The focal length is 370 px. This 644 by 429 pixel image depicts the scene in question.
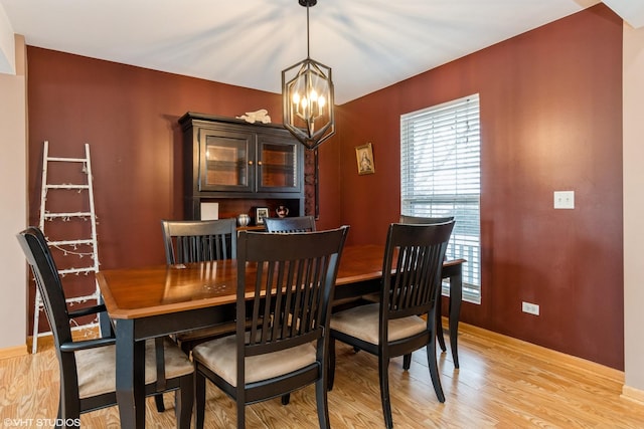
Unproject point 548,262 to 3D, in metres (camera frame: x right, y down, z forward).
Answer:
(1.62, 0.34, 2.64)

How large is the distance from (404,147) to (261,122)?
145cm

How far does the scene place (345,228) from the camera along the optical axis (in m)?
1.58

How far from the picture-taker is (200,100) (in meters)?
3.64

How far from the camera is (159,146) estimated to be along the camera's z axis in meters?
3.43

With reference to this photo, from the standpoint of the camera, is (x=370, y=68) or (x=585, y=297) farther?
(x=370, y=68)

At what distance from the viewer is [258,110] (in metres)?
4.00

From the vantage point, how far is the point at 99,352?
156 centimetres

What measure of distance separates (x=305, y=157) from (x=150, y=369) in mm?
3199

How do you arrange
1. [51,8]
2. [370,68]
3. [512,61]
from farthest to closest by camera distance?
[370,68]
[512,61]
[51,8]

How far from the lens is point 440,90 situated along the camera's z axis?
132 inches

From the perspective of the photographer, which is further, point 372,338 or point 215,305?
point 372,338

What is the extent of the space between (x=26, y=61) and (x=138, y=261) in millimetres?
1786

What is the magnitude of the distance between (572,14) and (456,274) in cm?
191

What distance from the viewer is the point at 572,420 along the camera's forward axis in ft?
6.14

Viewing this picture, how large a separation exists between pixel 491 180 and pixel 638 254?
3.72 ft

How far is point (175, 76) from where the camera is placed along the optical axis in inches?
138

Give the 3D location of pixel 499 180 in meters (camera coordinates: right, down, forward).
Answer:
(1.41, -0.27, 2.93)

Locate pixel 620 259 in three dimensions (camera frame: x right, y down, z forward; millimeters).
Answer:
(1837, 279, 2279)

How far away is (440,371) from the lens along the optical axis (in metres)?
2.42

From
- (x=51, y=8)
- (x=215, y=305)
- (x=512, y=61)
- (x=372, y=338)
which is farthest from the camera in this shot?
(x=512, y=61)

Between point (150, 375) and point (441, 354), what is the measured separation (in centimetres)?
202

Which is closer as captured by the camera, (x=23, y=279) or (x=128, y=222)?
(x=23, y=279)
